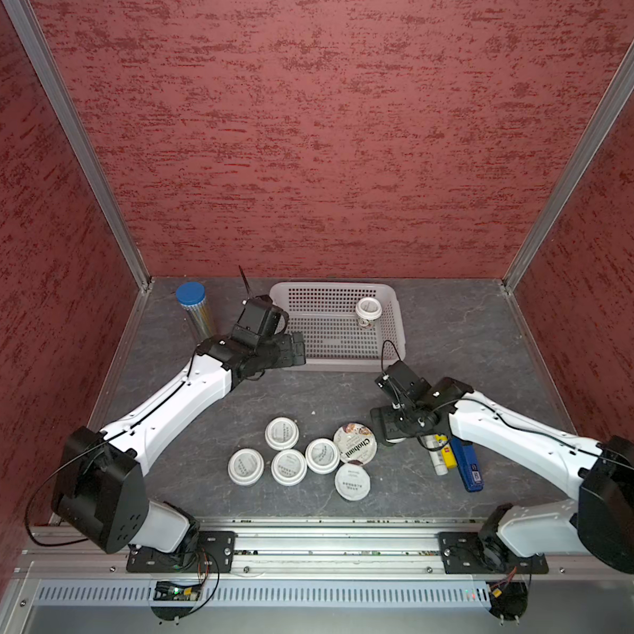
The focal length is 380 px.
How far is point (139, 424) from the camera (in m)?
0.463
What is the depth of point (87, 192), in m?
0.972
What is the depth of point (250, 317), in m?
0.642
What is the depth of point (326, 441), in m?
0.831
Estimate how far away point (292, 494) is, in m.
0.828
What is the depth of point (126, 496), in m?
0.421
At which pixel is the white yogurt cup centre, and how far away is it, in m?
(323, 455), 0.820 m
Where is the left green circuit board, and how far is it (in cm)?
(163, 589), 73.0 cm
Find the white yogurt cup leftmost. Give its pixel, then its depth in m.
(246, 467), 0.801 m
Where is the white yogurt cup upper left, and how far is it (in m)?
(280, 433), 0.846 m
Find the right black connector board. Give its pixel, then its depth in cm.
(512, 598), 69.6 cm
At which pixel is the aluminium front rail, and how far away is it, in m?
(265, 552), 0.769 m
